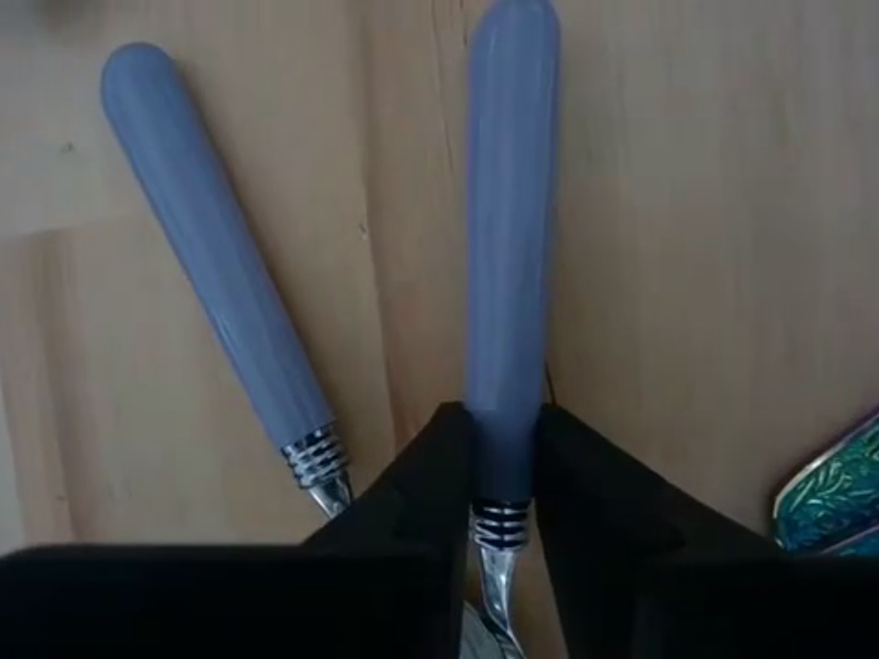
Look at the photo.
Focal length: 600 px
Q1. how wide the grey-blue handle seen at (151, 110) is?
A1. It's about 1.3 cm across.

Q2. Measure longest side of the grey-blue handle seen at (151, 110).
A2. 7.2 cm, roughly.

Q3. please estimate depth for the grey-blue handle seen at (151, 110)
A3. 9.8 cm, roughly.

